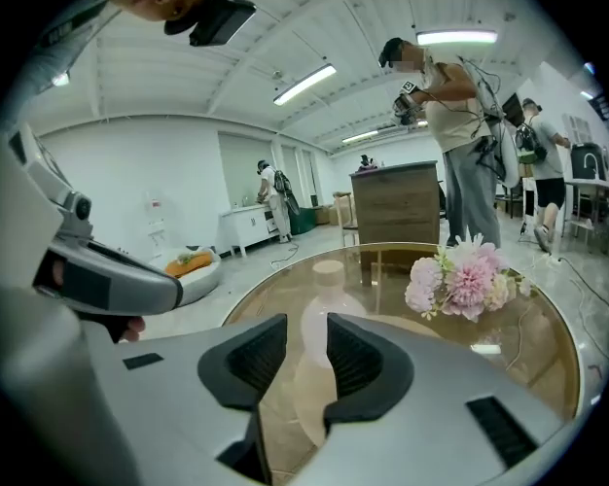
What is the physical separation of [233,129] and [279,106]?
3.526 ft

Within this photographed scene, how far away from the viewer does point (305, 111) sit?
8.545 feet

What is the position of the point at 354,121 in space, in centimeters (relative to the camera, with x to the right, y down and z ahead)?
(140.8, -340.9, 329.3)

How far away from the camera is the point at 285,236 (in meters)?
2.71

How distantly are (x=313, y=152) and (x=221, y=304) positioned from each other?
4883 millimetres

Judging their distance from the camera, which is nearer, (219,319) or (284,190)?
(219,319)

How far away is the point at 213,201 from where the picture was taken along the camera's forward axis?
230.1 centimetres

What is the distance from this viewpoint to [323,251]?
73.71 inches

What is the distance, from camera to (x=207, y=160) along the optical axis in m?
2.13

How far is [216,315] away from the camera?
0.92 m

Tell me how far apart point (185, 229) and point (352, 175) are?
249.8 centimetres

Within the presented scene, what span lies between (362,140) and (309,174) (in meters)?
2.21

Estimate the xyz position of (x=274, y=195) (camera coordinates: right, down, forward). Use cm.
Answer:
(-51.2, -81.4, 242.9)

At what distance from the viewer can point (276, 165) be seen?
344.9 centimetres

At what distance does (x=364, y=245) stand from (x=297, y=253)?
5.113 feet

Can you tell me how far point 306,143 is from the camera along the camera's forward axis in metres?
4.14

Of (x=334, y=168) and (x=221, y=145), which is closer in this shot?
(x=221, y=145)

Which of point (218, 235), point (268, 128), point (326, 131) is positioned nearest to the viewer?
point (218, 235)

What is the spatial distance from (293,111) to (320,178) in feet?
7.55

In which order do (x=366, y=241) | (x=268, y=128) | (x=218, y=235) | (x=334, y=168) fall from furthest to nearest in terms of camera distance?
(x=334, y=168) > (x=268, y=128) > (x=218, y=235) > (x=366, y=241)

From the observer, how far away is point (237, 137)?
2.59m

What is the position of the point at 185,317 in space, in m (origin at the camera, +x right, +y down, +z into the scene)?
(-0.939, 0.590, 0.897)

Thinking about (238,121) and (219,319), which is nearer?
(219,319)
